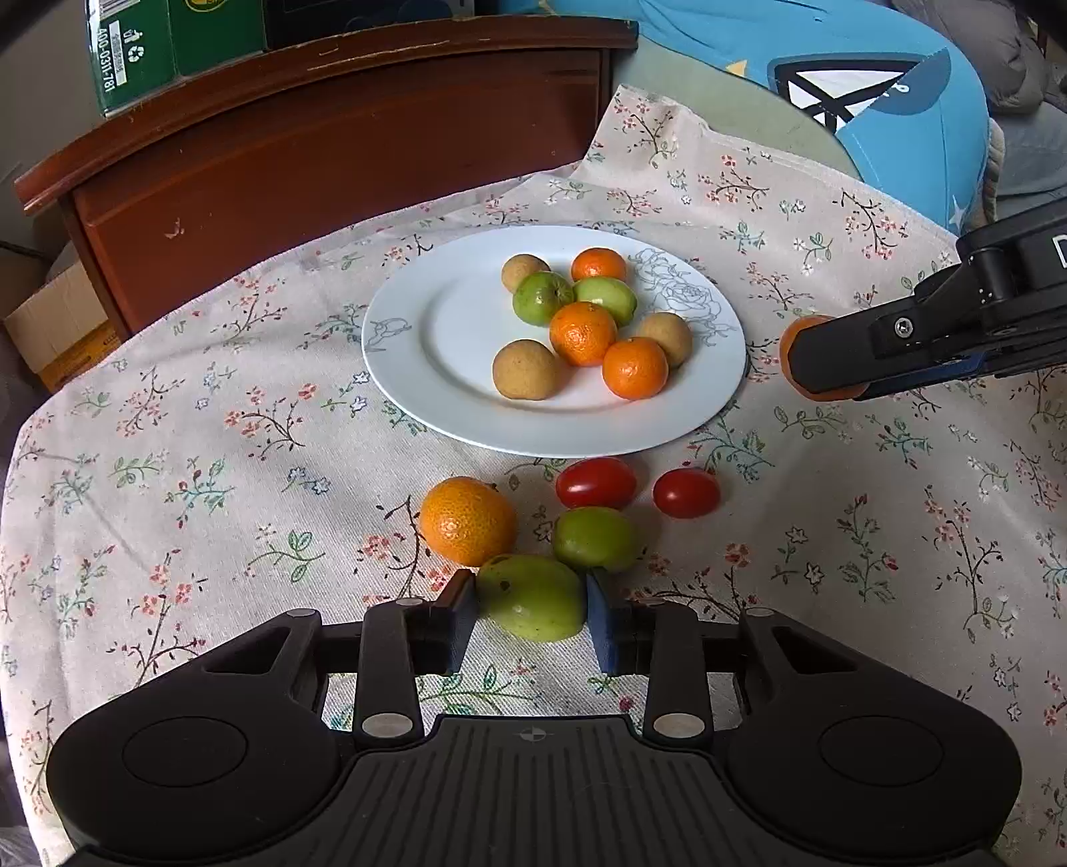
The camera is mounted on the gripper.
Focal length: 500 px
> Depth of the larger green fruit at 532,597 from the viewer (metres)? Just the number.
0.136
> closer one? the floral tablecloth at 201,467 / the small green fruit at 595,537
small green fruit
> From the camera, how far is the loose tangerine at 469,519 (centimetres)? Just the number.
16.1
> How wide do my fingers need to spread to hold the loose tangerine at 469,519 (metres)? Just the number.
0.034
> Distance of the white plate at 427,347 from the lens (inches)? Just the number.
9.7
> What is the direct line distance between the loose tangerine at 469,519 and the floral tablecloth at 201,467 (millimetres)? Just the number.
150
